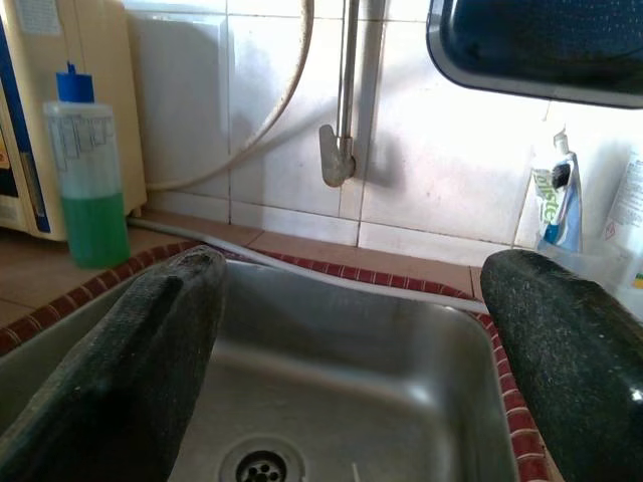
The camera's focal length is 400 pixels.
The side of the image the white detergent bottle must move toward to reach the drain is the right.
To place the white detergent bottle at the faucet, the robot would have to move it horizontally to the right in the image.
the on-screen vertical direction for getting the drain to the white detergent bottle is up
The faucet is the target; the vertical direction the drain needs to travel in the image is up.
